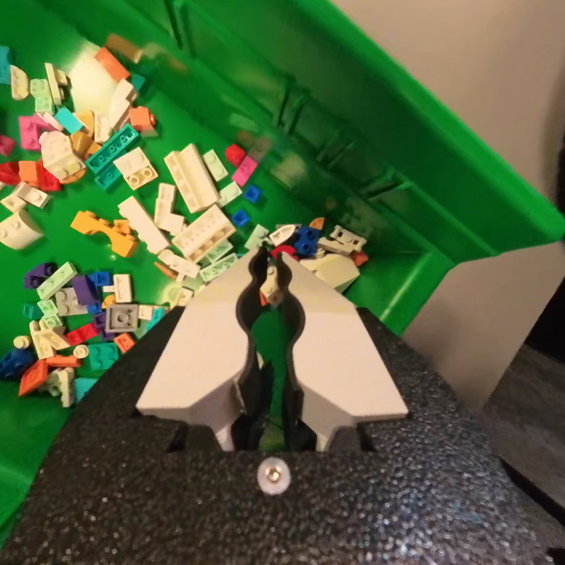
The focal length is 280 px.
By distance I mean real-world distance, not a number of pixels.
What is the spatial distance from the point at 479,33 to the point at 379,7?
2.56 inches

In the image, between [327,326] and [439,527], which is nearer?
[439,527]

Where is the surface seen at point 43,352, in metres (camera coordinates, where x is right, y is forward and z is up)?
(-0.139, 0.155, -0.040)

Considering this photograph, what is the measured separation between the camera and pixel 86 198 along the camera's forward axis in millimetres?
152

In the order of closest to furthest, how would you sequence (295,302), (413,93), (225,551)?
(225,551), (413,93), (295,302)

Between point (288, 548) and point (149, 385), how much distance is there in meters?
0.04

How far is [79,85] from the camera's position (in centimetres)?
14.5

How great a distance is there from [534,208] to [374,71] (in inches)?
2.29

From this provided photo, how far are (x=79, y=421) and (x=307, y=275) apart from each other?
0.08m

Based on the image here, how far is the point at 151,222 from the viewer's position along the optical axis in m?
0.15

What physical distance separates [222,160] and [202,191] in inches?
0.90

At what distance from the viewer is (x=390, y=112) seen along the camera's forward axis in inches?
3.13

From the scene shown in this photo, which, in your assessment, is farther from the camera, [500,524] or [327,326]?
[327,326]

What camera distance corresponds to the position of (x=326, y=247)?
0.17 meters

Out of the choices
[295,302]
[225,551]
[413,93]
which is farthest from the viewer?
[295,302]

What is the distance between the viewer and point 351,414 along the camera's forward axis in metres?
0.06

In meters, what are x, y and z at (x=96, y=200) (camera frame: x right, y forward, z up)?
(-0.105, 0.152, 0.046)

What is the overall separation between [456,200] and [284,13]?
7.5 cm

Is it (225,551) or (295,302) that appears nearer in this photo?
(225,551)

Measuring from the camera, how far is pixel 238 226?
16.7 centimetres

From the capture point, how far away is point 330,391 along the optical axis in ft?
0.23

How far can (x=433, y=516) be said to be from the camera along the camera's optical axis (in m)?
0.05

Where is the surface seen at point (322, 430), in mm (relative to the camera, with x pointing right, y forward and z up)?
(10, 72, -38)
